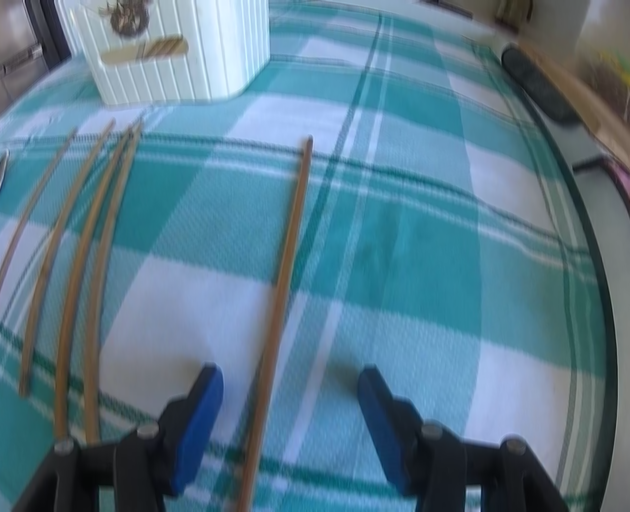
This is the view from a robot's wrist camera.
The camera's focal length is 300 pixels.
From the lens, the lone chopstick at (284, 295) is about 13.8 centimetres away.
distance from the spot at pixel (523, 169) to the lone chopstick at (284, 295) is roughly 23.6 centimetres
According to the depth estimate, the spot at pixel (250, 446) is 10.1 centimetres from the camera.
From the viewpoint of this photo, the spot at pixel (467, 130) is 23.1 centimetres away.
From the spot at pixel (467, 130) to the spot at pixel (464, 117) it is 2.6 centimetres.
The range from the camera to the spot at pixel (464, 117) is 24.5 centimetres.
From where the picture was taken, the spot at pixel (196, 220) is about 15.7 centimetres away.
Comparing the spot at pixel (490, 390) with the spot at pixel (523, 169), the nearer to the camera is the spot at pixel (490, 390).
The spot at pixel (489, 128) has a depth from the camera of 24.1 centimetres.
